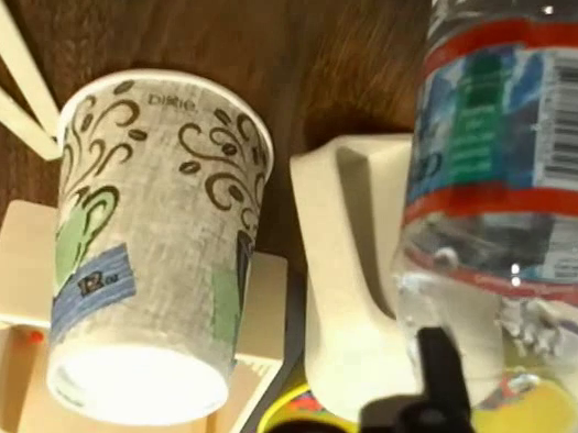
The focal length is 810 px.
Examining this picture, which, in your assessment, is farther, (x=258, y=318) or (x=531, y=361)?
(x=258, y=318)

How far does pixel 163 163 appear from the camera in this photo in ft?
0.98

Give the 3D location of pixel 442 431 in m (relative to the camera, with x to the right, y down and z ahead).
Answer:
(0.023, 0.032, 0.118)

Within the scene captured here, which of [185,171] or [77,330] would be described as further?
[185,171]

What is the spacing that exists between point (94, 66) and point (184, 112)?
42 mm

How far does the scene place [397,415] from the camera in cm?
12.5

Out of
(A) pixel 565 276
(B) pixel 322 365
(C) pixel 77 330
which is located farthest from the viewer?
(B) pixel 322 365

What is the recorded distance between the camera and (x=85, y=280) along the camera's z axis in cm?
27.5

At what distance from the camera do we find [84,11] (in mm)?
307

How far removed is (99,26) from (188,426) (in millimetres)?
227

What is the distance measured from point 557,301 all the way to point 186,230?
16.5cm

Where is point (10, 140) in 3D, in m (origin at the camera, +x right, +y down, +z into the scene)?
(-0.116, -0.031, 0.359)

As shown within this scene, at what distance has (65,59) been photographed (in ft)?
1.07

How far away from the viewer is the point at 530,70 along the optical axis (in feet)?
0.51

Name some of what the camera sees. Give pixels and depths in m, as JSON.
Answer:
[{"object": "bottle", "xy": [555, 114], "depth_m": 0.151}]

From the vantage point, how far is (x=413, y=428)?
12.0 cm

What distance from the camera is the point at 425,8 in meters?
0.30

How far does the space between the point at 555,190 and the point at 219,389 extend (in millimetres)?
164
